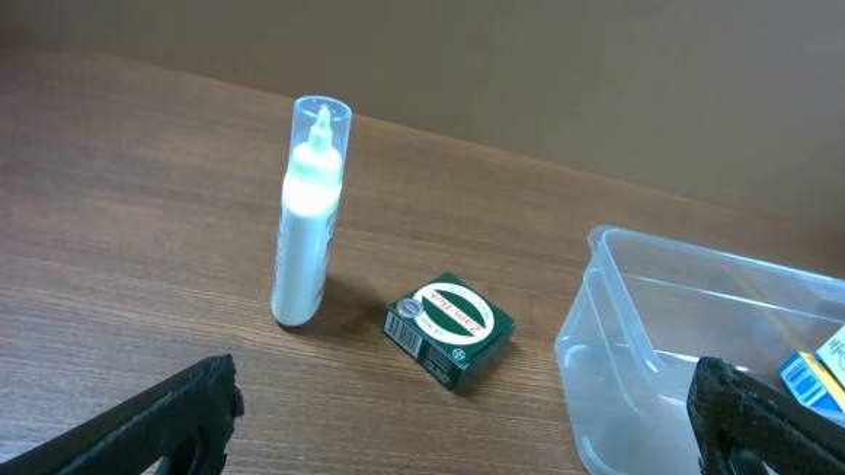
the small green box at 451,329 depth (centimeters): 29.8
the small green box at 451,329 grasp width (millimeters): 68
